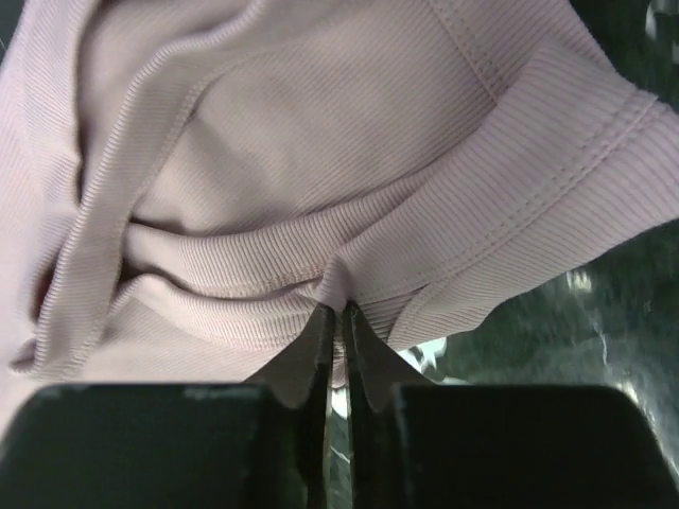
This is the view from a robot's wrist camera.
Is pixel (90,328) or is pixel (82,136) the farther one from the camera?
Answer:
pixel (90,328)
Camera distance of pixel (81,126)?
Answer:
0.148 meters
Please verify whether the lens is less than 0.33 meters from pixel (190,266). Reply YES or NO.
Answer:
YES
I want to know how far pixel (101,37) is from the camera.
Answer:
0.133 meters
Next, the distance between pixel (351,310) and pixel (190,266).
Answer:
0.066 meters
